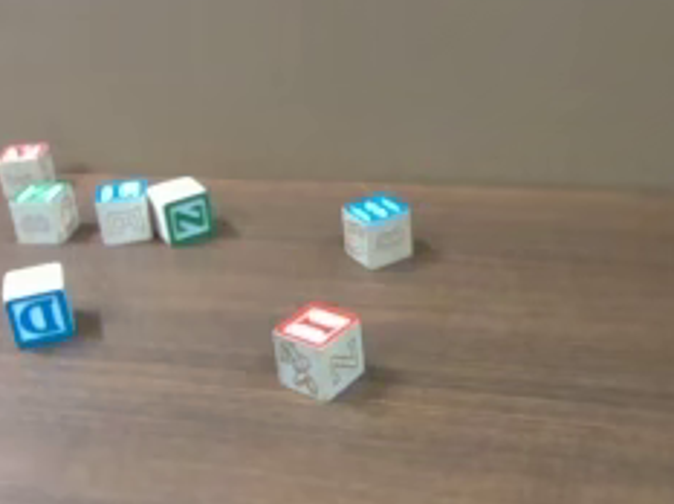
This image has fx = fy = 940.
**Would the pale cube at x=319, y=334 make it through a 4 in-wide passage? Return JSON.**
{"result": true}

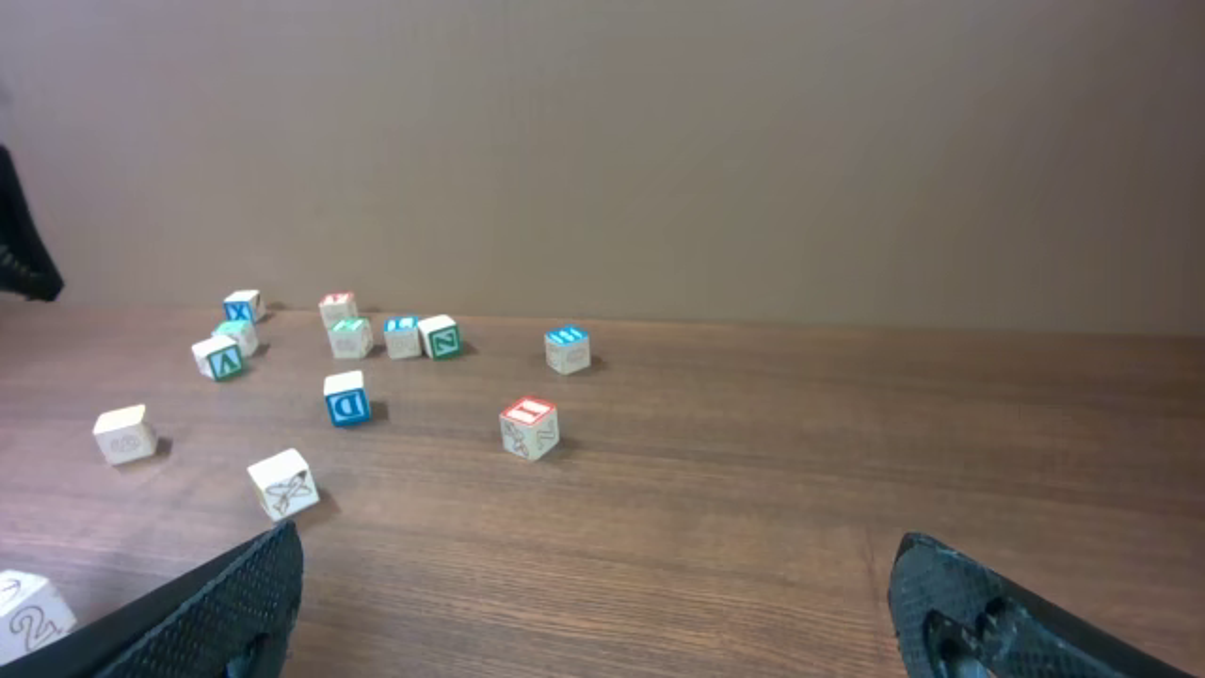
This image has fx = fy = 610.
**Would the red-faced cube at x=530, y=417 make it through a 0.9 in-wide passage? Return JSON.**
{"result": false}

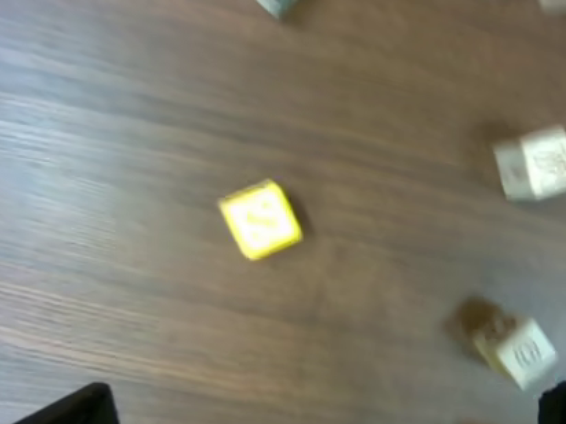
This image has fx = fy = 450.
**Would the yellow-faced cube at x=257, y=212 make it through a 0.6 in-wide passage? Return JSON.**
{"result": false}

